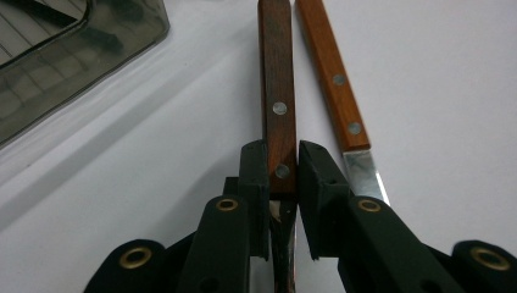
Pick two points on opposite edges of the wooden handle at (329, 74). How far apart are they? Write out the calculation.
Actual span ≈ 1.3 cm
Endpoints: (320, 78), (344, 70)
Span in pixels = √((344 − 320)² + (78 − 70)²) = 25 px
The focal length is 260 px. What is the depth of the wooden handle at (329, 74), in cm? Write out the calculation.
Distance from the camera = focal length × actual span / span in pixels = 260 × 1.3 / 25 = 13.5 cm
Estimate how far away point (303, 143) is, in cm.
9.3
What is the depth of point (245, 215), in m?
0.065
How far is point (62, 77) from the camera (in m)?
0.115
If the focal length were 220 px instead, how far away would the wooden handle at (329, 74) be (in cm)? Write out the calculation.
Distance from the camera = focal length × actual span / span in pixels = 220 × 1.3 / 25 = 11.4 cm
